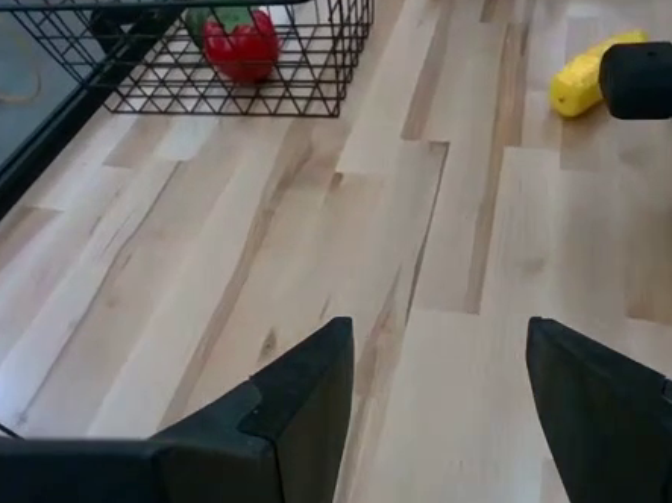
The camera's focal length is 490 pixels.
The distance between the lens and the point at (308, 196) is 39.2 centimetres.
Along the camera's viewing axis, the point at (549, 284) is 30.2 centimetres out.
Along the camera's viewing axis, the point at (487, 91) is 42.3 centimetres out.
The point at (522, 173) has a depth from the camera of 36.0 centimetres.
